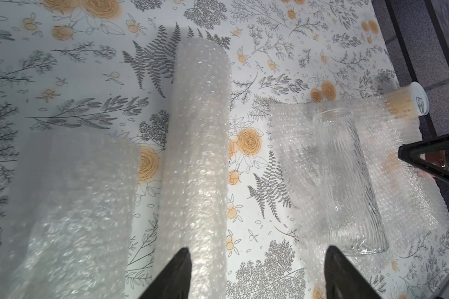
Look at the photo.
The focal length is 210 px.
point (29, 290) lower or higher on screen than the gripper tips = lower
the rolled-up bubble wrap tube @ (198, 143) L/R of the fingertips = left
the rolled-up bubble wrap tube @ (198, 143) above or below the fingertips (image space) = above
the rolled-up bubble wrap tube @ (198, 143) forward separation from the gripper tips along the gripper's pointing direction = 132 mm
